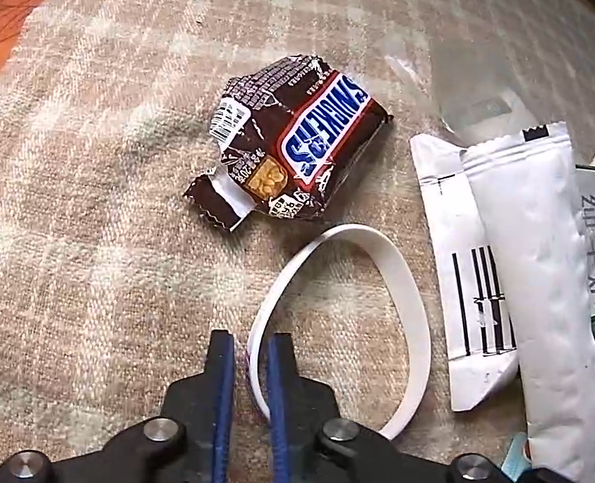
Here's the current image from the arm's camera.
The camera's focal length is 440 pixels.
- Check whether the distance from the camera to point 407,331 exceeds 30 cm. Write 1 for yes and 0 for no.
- 0
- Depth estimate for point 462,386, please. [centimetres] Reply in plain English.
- Point 462,386 sits about 13.3 cm away.
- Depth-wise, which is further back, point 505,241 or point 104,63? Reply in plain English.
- My answer is point 104,63.
